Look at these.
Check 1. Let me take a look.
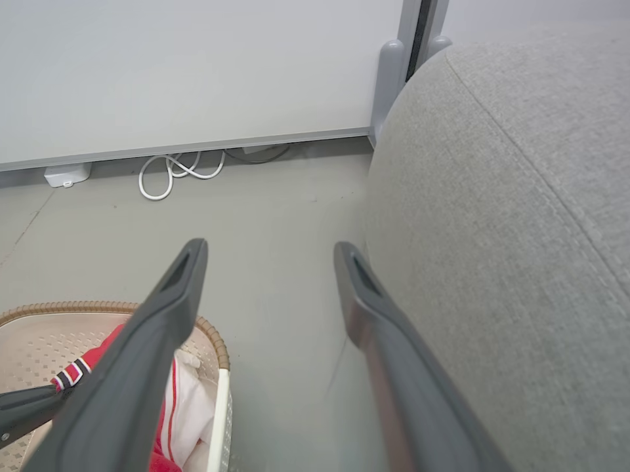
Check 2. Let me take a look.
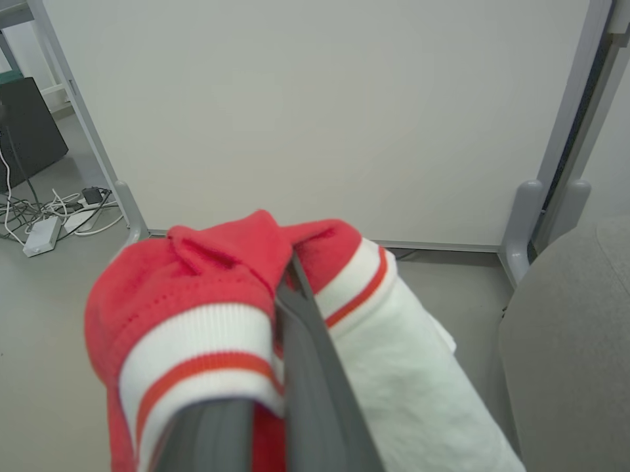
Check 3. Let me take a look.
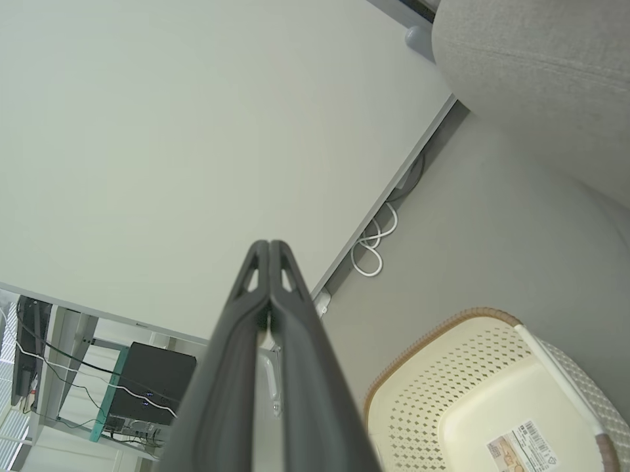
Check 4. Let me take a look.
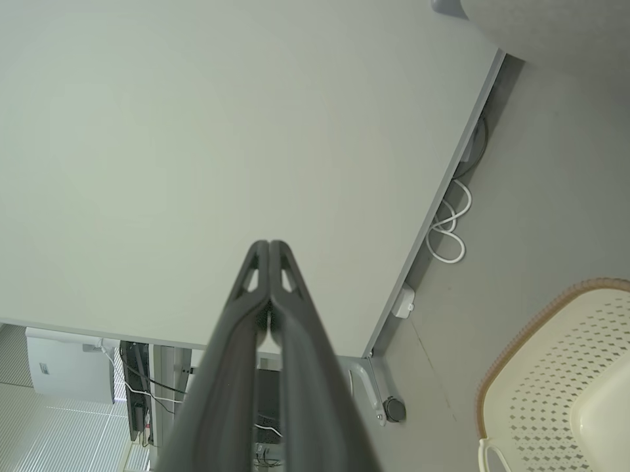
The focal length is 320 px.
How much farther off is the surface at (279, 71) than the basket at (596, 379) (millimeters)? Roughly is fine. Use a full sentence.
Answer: Along the optical axis, the surface at (279, 71) is offset behind the basket at (596, 379) by 153 mm.
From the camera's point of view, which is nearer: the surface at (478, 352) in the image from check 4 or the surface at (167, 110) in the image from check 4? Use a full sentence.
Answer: Of the two, the surface at (478, 352) in the image from check 4 and the surface at (167, 110) in the image from check 4, the one nearest the camera is the surface at (167, 110) in the image from check 4.
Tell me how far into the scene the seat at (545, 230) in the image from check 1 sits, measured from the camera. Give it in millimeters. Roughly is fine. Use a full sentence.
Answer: From the look of it, the seat at (545, 230) in the image from check 1 is 162 mm from the camera.
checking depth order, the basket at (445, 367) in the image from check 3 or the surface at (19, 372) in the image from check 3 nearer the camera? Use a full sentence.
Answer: Of the basket at (445, 367) in the image from check 3 and the surface at (19, 372) in the image from check 3, the lower depth value goes to the basket at (445, 367) in the image from check 3.
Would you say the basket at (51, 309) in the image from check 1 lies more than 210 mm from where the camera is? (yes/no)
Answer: Yes.
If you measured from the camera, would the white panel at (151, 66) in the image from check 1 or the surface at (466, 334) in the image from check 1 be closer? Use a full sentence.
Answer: Between the white panel at (151, 66) in the image from check 1 and the surface at (466, 334) in the image from check 1, the one closer to the camera is the surface at (466, 334) in the image from check 1.
